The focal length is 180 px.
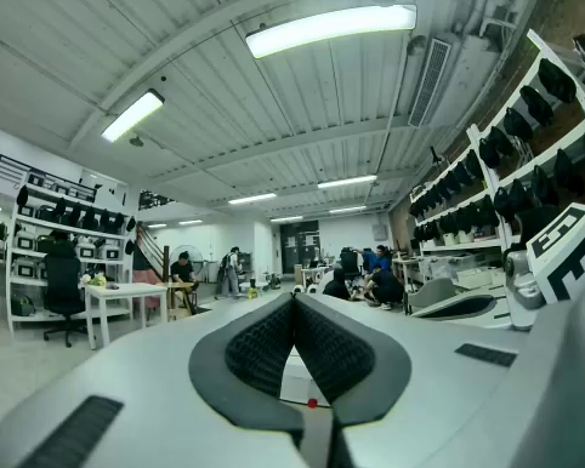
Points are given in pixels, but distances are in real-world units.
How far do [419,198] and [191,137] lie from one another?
150.27 inches

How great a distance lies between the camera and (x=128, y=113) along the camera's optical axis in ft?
4.135

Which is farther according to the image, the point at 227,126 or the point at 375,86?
the point at 227,126

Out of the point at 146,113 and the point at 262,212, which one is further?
the point at 262,212

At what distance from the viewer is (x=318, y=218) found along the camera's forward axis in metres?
5.548

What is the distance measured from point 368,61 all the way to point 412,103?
3.504ft

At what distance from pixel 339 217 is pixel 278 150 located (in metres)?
3.268

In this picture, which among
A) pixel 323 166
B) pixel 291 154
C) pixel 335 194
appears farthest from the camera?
pixel 335 194

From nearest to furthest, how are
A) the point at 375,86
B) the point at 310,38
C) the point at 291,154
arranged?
the point at 310,38 < the point at 375,86 < the point at 291,154

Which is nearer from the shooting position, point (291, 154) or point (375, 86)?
point (375, 86)

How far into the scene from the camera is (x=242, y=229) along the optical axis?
520.8cm

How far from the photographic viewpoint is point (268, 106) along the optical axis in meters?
1.974

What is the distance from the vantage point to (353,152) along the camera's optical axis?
127.00 inches

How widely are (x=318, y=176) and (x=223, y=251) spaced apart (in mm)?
3456

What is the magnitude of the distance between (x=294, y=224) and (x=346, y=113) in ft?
12.558

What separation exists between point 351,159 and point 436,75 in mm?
2376

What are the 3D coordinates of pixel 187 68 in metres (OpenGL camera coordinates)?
(-1.088, 1.646, -1.241)

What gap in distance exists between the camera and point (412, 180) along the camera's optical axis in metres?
4.038

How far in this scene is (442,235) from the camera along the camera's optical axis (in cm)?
221.6

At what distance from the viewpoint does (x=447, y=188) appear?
179.1cm

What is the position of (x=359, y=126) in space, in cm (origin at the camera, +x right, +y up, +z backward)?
(101.0, 155.6, -231.4)

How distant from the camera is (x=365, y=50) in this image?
3.899 ft

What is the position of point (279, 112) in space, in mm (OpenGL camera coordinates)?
(-169, 1613, -2093)
